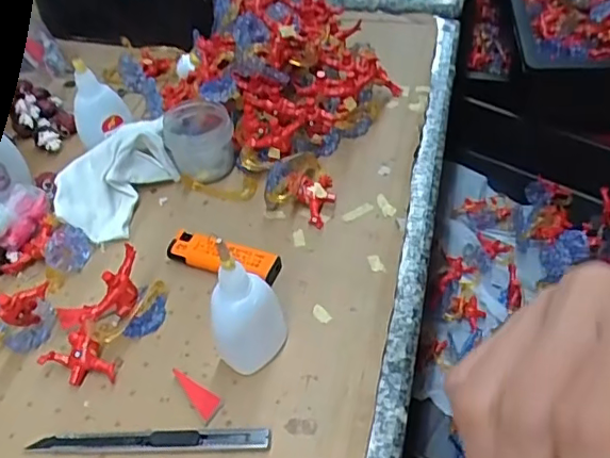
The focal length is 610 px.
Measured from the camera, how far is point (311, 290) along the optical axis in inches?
16.07

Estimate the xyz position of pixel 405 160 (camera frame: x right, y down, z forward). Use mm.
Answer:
(82, -56, 498)

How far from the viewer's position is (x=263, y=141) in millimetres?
473

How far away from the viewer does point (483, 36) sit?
0.946 m

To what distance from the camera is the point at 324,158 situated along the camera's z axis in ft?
1.647

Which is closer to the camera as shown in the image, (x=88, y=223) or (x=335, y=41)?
(x=88, y=223)

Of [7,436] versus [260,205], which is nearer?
[7,436]

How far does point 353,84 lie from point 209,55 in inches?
6.32

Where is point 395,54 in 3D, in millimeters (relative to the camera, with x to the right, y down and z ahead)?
(92, -177, 619)

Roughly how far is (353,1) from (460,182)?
273 mm

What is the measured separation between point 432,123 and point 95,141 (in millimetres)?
293

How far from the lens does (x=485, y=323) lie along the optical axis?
2.170ft

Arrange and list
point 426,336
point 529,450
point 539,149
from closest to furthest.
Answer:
point 529,450
point 426,336
point 539,149

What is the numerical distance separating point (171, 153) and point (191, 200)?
42 millimetres

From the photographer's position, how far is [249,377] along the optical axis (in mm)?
368

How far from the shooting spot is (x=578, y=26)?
809 millimetres

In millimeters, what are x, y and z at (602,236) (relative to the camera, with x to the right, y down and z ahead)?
(354, 10, 724)

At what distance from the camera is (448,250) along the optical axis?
2.439ft

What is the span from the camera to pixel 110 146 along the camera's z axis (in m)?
0.483

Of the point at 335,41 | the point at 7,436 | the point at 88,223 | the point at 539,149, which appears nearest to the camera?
the point at 7,436

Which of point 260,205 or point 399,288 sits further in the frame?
point 260,205

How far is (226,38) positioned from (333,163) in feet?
0.599

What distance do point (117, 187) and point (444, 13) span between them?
443 mm
